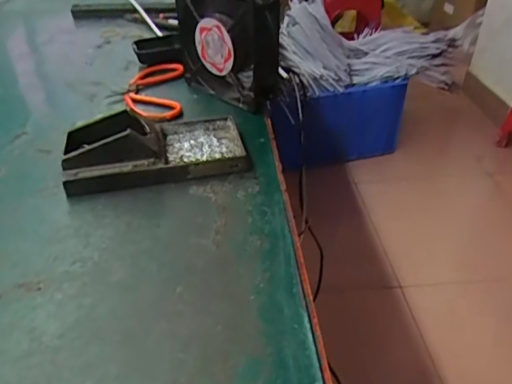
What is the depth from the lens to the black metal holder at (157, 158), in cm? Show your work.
Opposite edges: (61, 160), (239, 134)
Real size across the line of sight ≈ 16.5 cm
Size in the image = √((239 - 61)² + (160 - 134)²) = 180 px
Focal length ≈ 470 px
Distance = focal length · real size / size in the image = 470 · 16.5 / 180 = 43.1 cm
